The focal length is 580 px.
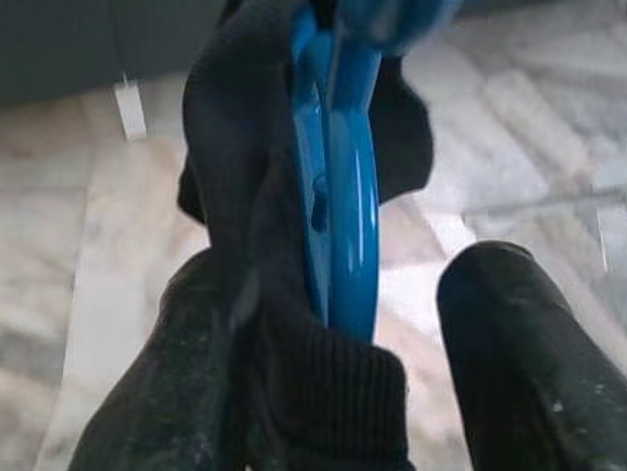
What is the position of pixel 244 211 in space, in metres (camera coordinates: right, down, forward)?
(-0.013, -0.004, 0.109)

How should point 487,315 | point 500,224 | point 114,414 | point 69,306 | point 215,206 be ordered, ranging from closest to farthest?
point 114,414
point 487,315
point 215,206
point 69,306
point 500,224

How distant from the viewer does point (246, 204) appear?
0.110 m

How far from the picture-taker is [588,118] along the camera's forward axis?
1.252 metres

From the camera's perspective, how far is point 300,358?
0.080m

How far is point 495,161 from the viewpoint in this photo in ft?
3.750

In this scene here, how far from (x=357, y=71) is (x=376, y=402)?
0.052m

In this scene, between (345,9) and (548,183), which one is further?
(548,183)

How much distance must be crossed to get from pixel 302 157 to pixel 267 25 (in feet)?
0.088

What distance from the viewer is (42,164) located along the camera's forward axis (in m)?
1.004

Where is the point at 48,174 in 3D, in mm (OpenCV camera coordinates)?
(-464, -106, 995)

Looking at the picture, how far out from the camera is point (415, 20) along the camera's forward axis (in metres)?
0.075

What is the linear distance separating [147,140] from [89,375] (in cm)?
46.2

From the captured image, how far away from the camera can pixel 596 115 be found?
126.1 centimetres

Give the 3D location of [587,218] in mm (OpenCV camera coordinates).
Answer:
(513, -31, 1078)

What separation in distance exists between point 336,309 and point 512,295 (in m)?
0.028

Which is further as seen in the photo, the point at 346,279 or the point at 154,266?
the point at 154,266

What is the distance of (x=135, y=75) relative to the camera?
809mm

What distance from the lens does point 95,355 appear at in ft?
2.704

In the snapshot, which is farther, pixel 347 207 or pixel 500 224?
pixel 500 224

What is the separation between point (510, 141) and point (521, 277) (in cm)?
117.3

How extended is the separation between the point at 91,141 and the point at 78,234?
0.208 m

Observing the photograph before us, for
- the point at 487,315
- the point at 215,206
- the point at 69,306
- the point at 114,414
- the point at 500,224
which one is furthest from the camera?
the point at 500,224
